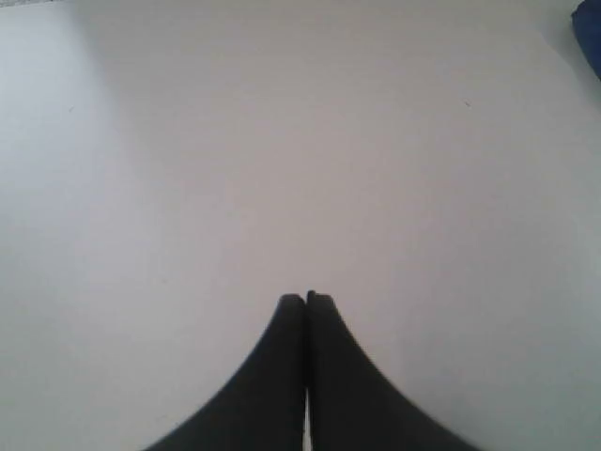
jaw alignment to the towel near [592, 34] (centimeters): right 26, up 7
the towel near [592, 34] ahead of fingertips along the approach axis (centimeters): 35
